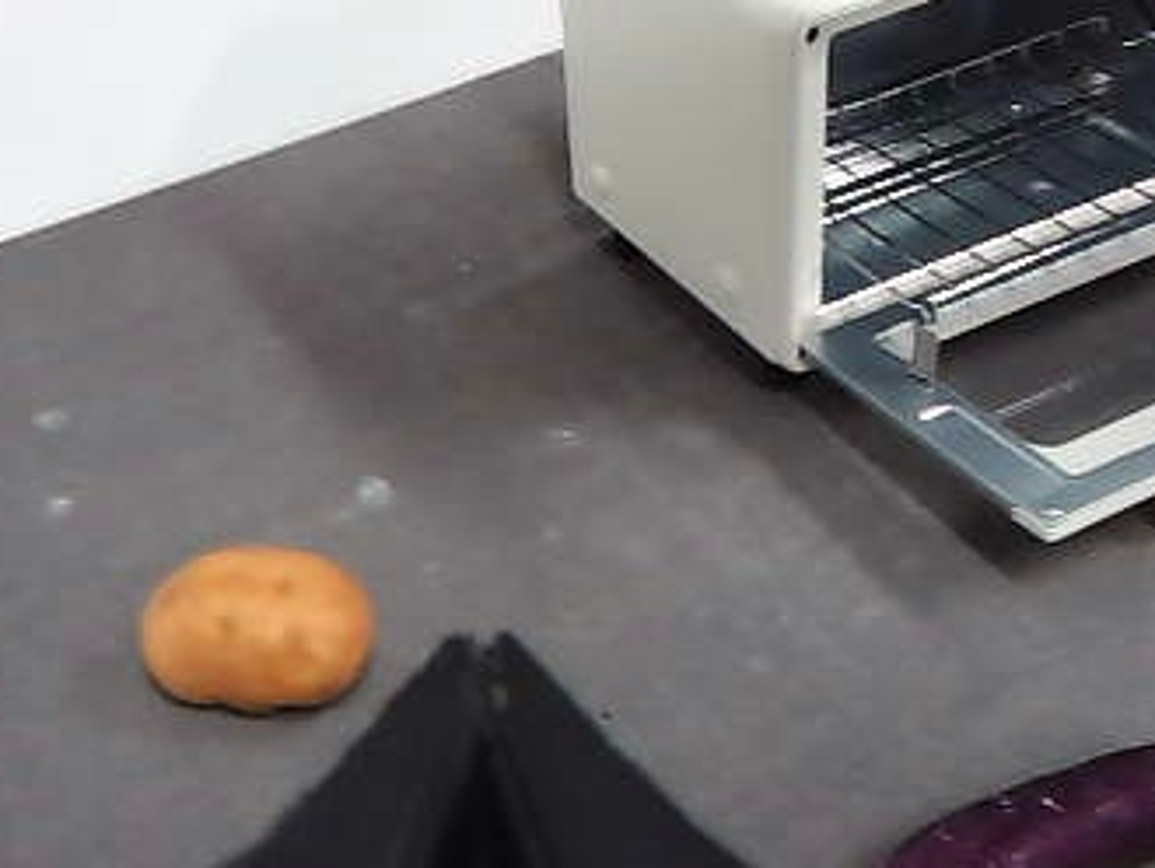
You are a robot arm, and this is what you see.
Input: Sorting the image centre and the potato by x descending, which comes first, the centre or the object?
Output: The centre.
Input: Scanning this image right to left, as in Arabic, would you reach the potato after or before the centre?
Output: After.
